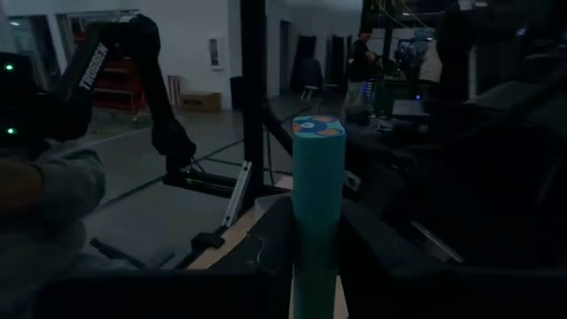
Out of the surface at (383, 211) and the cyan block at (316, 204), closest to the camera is the cyan block at (316, 204).
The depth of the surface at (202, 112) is 5.6 m.
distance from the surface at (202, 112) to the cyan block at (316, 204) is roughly 5.8 m
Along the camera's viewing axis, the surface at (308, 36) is 5.9 m out.
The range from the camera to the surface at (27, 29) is 3.8 m.
